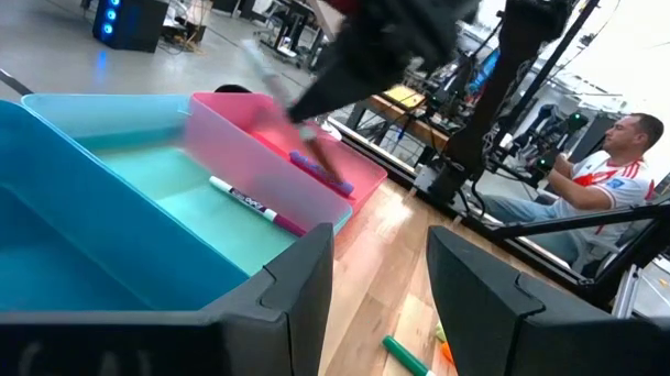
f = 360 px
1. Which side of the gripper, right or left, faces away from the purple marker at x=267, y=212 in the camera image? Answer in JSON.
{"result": "right"}
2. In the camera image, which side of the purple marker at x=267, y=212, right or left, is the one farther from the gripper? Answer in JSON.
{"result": "left"}
